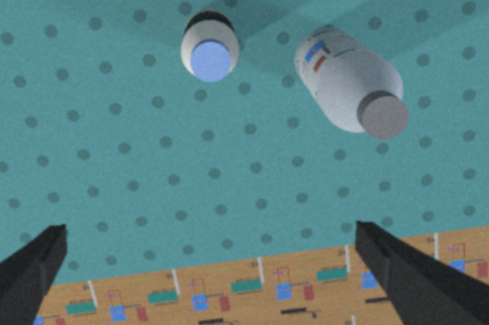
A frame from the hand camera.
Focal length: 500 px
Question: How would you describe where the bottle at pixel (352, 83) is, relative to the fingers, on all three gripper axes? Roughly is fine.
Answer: 11 cm to the right / 1 cm up / 22 cm forward

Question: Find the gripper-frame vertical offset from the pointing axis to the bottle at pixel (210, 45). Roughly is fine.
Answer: 3 cm up

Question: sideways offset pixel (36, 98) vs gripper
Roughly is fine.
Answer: 16 cm to the left

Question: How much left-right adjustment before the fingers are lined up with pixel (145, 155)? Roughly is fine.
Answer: 5 cm to the left

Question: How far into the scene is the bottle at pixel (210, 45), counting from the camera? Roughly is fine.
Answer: about 36 cm

